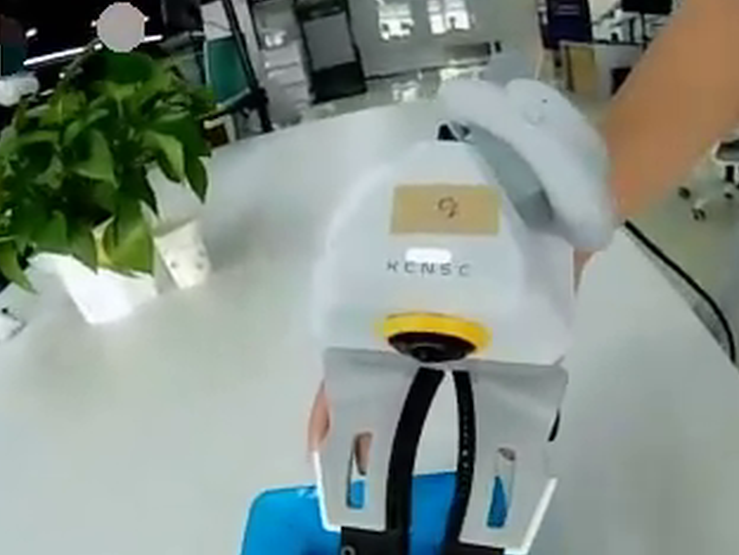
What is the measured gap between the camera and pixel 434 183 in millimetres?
121

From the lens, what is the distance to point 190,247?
608 millimetres

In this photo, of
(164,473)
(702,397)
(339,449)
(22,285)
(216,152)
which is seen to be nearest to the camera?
(339,449)

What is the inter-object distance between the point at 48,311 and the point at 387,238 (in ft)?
2.670

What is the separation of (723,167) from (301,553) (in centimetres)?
284.2

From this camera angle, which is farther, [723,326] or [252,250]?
[252,250]

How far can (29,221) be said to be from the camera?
1.494ft

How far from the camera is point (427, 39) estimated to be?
513.5cm

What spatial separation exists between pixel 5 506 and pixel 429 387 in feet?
1.337

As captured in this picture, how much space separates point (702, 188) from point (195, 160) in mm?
2689

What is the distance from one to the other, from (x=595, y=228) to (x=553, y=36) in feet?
19.018

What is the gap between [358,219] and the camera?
0.121 metres

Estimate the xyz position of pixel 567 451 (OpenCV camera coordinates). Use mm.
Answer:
(121, 102, 274)

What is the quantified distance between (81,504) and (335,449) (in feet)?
0.918

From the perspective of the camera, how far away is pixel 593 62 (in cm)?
452.6

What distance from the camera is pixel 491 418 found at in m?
0.158

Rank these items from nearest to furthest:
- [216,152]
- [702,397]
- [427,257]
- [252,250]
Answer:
[427,257], [702,397], [252,250], [216,152]

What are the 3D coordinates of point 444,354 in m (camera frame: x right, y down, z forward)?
(0.019, 0.019, 0.124)

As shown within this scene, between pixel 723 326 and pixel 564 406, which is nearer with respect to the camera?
pixel 564 406

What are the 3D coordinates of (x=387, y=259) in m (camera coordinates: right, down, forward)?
(0.004, -0.004, 0.115)

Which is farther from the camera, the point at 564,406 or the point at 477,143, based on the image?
the point at 564,406

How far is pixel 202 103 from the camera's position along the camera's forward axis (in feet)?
1.889

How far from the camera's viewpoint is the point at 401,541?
153mm
